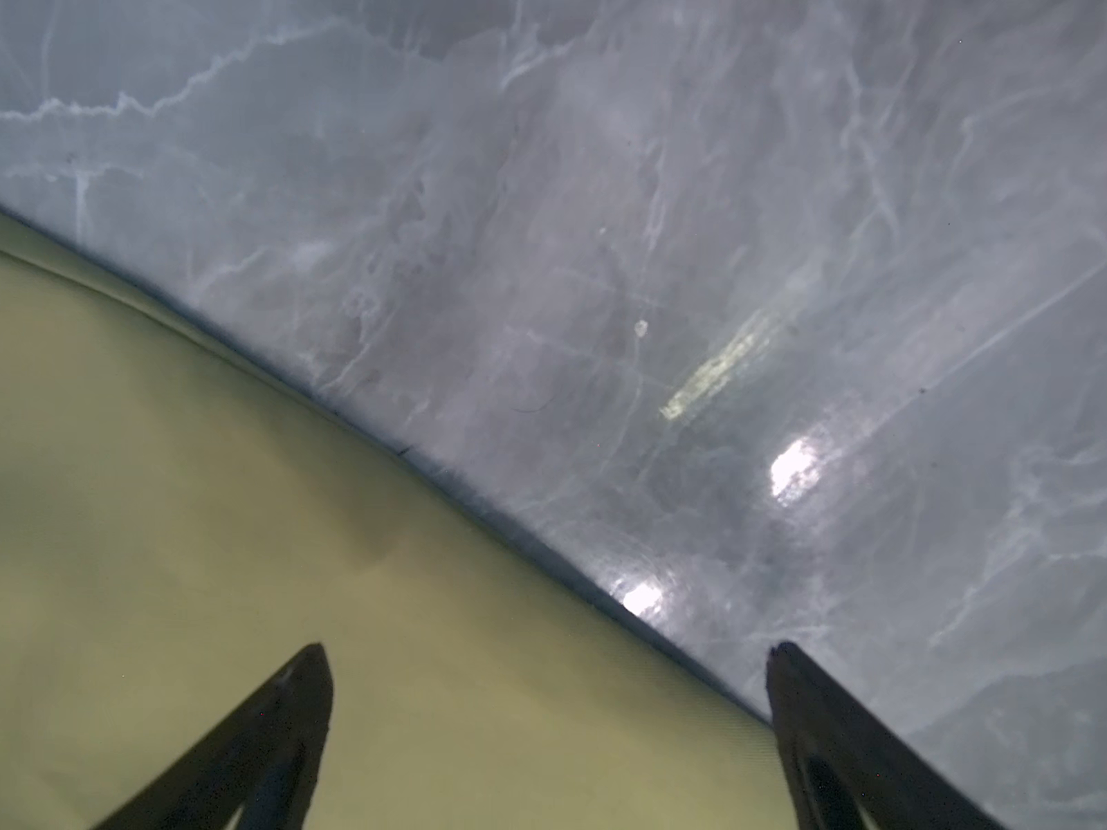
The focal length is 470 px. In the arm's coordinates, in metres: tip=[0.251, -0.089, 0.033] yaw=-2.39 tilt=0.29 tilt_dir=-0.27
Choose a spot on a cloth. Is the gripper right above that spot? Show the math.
Cloth: at (151, 538)
Going straight down, the gripper lands at: (557, 597)
Error right in the image ~ -0.113 m
Error up in the image ~ 0.007 m
Image right, in the arm's axes = (cos(yaw), sin(yaw)) = (cos(-2.39), sin(-2.39)) = (-0.731, -0.683)
Image up, in the arm's axes = (-sin(yaw), cos(yaw)) = (0.683, -0.731)
Move = error right * image right + error up * image up = -0.113 * (-0.731, -0.683) + 0.007 * (0.683, -0.731) = (0.087, 0.072) m
New position = tip + move = (0.251, -0.089) + (0.087, 0.072) = (0.338, -0.017) m
Distance to move = sqrt(0.087**2 + 0.072**2) = 0.113 m
Lined up (within 0.02 m)? 0.113 >= 0.02, so no
